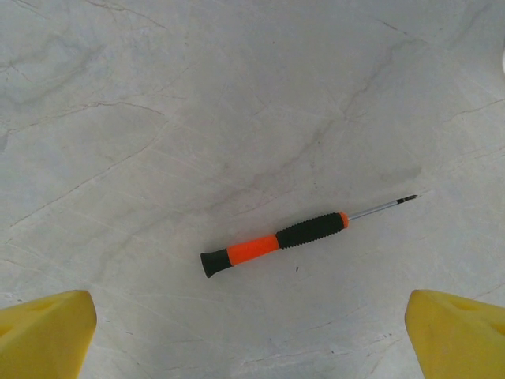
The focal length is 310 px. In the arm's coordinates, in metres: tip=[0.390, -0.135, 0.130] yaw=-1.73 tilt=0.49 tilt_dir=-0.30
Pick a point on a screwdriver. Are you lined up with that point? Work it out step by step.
Screwdriver: at (325, 225)
Going straight down, the gripper lands at: (237, 251)
Offset right in the image ≈ 0.056 m
Offset up in the image ≈ 0.015 m
Image right, in the arm's axes = (cos(yaw), sin(yaw)) = (cos(-1.73), sin(-1.73)) = (-0.159, -0.987)
Image up, in the arm's axes = (-sin(yaw), cos(yaw)) = (0.987, -0.159)
Move = offset right · image right + offset up · image up = 0.056 · (-0.159, -0.987) + 0.015 · (0.987, -0.159) = (0.006, -0.058) m
New position = tip + move = (0.390, -0.135) + (0.006, -0.058) = (0.396, -0.193) m
Distance to move = √(0.006² + (-0.058)²) = 0.058 m
Lined up (within 0.02 m)? 0.058 ≥ 0.02, so no
